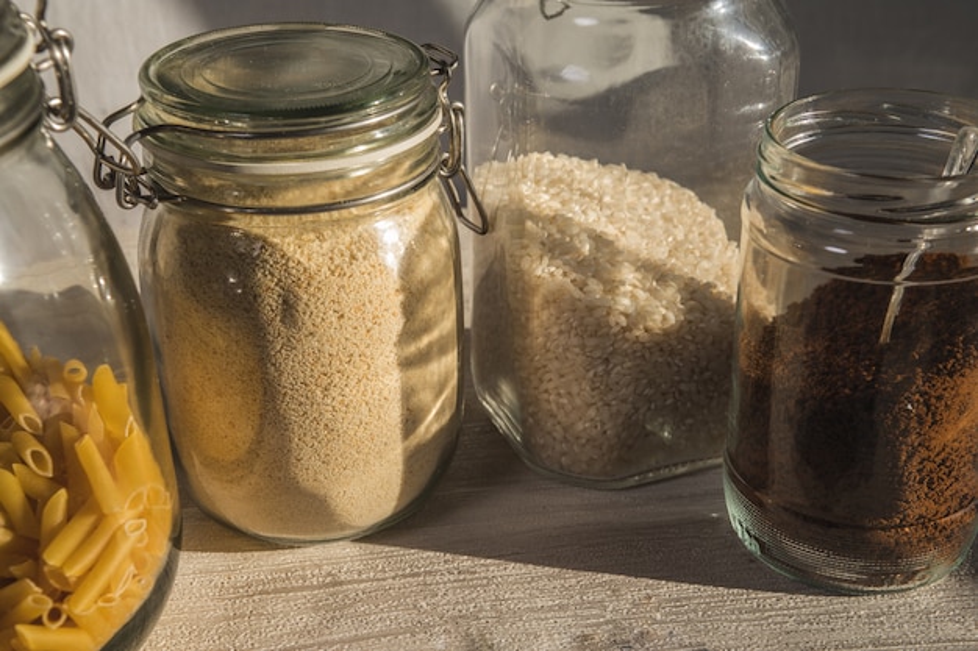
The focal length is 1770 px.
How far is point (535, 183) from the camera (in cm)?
62.3
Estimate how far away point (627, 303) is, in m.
0.607
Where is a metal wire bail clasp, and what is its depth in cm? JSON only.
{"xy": [455, 141], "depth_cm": 60.7}
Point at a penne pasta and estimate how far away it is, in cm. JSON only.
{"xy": [102, 572], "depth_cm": 52.8}
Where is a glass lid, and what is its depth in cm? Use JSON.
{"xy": [286, 77], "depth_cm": 56.3}
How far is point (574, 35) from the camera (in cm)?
60.3
